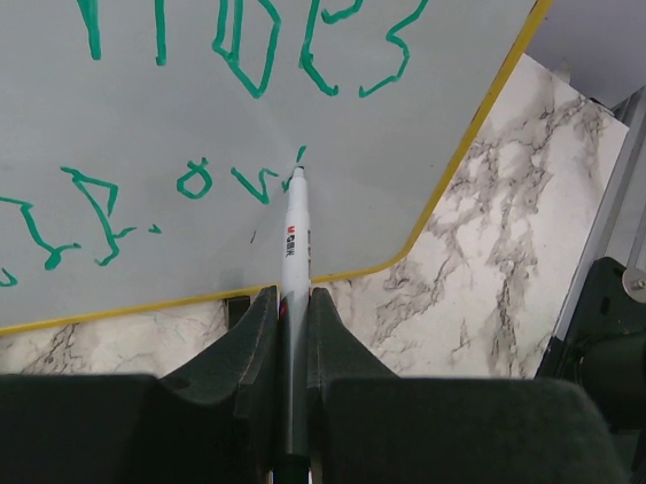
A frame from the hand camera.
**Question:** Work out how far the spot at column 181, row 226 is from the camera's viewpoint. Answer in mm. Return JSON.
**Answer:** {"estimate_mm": 211}

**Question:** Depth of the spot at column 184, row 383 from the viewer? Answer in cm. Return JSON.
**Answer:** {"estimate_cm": 7.1}

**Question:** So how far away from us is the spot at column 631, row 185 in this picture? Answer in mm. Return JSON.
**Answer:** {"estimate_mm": 418}

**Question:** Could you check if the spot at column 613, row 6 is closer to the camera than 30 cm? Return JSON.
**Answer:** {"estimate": false}

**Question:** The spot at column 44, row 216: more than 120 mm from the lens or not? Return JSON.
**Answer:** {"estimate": true}

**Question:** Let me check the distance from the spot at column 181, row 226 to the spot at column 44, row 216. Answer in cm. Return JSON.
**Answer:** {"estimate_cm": 5.6}

